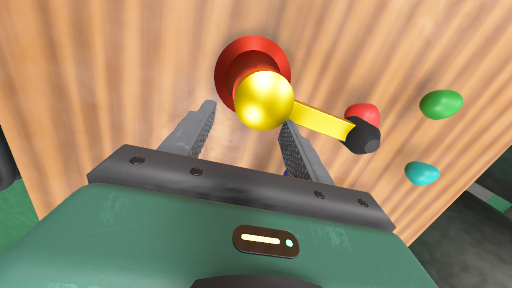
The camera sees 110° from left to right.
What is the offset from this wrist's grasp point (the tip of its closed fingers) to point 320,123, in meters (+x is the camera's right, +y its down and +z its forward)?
(0.075, 0.002, 0.006)

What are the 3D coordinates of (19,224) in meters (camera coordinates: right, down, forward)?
(-1.926, 0.656, 1.470)

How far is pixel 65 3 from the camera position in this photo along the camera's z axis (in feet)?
0.753

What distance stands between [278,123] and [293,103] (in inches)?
0.92

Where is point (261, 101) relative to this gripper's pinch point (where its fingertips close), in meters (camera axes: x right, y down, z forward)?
(0.012, -0.014, -0.025)

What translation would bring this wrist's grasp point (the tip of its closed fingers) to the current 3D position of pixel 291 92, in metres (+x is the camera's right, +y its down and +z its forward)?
(0.039, -0.023, -0.020)

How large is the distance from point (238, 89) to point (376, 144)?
5.90 inches

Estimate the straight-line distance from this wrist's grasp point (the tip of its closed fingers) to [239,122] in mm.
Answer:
147

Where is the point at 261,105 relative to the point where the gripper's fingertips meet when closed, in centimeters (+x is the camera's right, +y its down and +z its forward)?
(1.2, -1.1, -2.3)

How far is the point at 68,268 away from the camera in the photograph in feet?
0.115

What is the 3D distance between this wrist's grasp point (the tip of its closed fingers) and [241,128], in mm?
151

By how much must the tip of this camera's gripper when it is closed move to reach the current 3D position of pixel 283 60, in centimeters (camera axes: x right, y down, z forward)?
(4.8, -10.1, 8.4)

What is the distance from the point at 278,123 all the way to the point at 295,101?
0.028 metres

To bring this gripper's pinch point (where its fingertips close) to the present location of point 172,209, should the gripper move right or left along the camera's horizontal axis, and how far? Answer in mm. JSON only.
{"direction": "left", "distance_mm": 16}

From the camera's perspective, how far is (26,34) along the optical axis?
0.240 m

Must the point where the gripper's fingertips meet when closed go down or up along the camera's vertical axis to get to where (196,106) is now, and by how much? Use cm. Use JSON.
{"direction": "up", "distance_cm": 4.0}

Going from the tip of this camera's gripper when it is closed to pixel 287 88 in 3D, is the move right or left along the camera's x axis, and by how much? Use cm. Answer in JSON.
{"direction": "right", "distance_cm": 3.5}

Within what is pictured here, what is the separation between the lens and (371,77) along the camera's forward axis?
312 millimetres

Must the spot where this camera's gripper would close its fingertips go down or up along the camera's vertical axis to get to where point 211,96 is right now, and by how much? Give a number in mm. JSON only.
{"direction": "up", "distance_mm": 56}

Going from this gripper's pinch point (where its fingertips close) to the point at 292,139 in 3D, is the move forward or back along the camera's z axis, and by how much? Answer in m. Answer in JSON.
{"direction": "back", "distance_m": 0.036}
